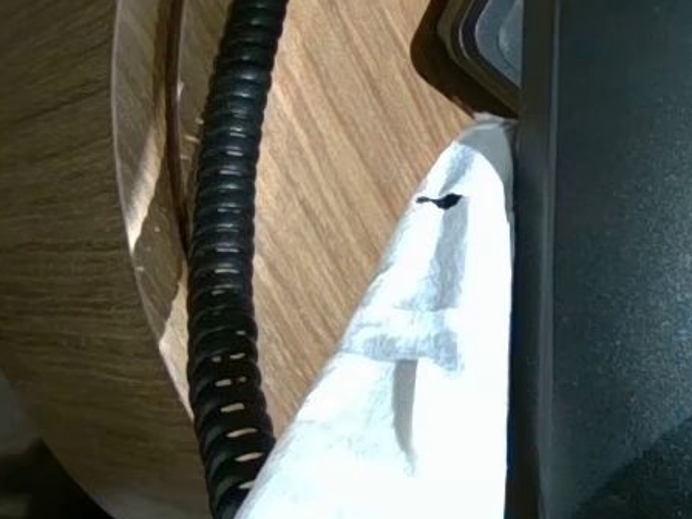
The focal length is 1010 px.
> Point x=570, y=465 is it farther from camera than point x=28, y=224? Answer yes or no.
No
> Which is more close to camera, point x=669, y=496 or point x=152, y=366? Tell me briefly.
Point x=669, y=496, it seems.
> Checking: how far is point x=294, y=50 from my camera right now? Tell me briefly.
Close to 32.8 cm.
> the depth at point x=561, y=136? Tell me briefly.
Roughly 10.0 cm from the viewpoint.
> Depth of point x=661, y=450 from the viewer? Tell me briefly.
About 9.1 cm from the camera.
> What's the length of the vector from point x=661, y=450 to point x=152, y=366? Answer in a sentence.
I'd say 22.5 cm.
